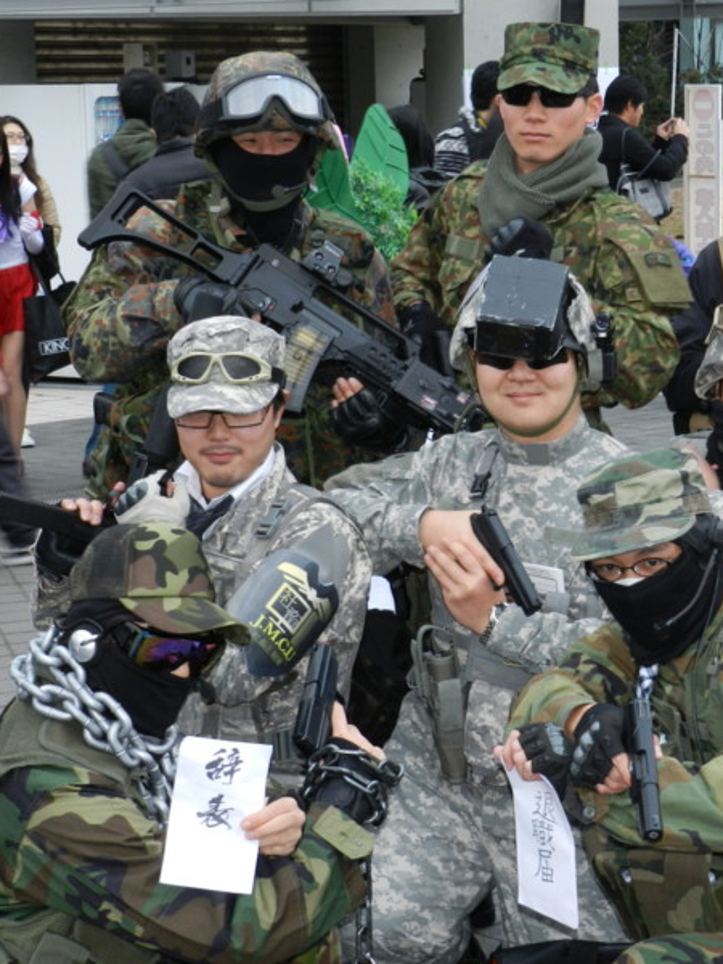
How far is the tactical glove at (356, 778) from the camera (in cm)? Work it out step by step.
Edges: (305, 768), (389, 799)
True size ≈ 11.8 cm
Apparent size = √((389 − 305)² + (799 − 768)²) = 90 px
Focal length ≈ 2230 px
Distance from the camera = focal length × true size ÷ apparent size = 2230 × 11.8 ÷ 90 = 292.4 cm
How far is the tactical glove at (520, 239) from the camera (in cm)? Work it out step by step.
Edges: (489, 243), (553, 240)
True size ≈ 10.8 cm
Apparent size = √((553 − 489)² + (243 − 240)²) = 64 px
Distance from the camera = focal length × true size ÷ apparent size = 2230 × 10.8 ÷ 64 = 376.3 cm
